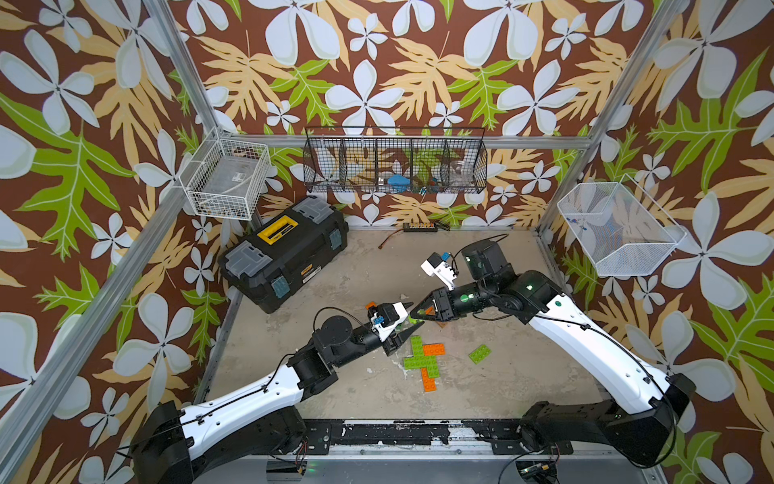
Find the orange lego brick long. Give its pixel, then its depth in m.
(429, 384), 0.843 m
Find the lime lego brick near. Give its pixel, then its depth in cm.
(479, 354), 90.1 cm
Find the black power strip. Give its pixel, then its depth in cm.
(406, 228), 122.5 cm
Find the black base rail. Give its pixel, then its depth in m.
(502, 437), 0.757 m
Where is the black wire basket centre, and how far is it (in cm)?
(365, 159), 100.2 cm
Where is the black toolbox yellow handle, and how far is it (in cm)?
(263, 268), 87.8 cm
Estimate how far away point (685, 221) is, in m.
0.658
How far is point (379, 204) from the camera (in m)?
1.181
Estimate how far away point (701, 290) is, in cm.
61.9
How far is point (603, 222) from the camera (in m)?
0.907
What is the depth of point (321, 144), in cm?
93.6
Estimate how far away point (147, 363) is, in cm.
67.1
